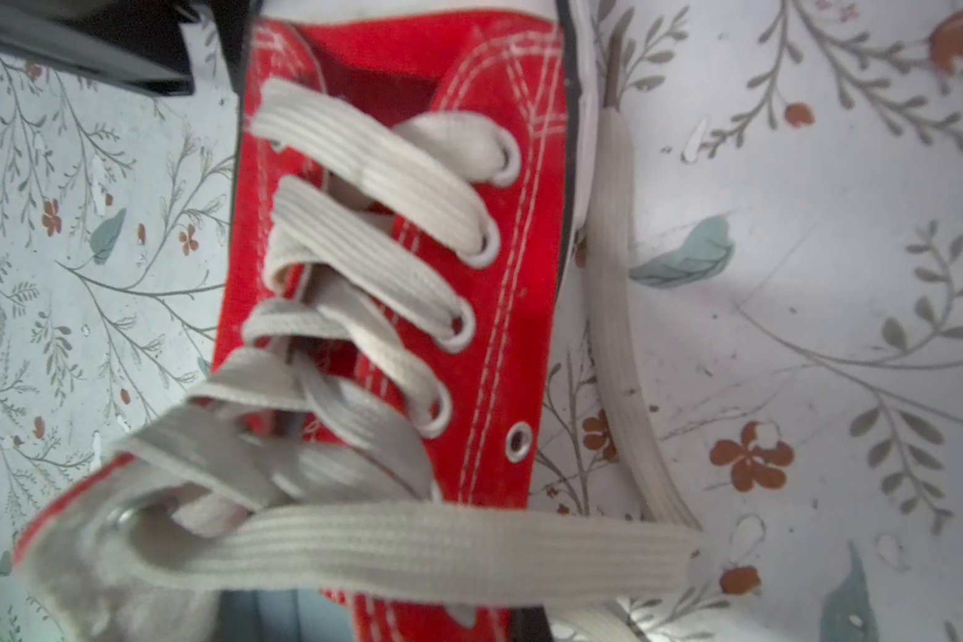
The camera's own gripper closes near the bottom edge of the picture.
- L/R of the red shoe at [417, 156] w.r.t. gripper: Left.
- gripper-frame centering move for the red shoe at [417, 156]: 16 mm to the left, 86 mm up.
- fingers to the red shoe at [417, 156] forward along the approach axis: 19 mm.
